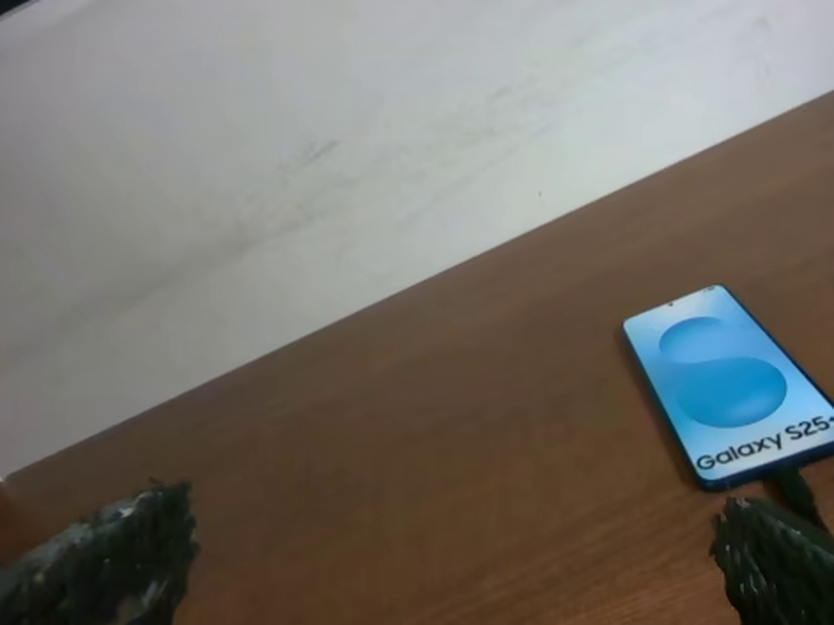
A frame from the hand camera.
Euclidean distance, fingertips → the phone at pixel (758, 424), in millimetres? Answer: 248 mm
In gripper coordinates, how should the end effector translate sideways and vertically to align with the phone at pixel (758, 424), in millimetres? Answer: right 149 mm; down 104 mm
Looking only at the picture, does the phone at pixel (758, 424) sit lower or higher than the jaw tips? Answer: higher
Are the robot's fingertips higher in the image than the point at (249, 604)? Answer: yes
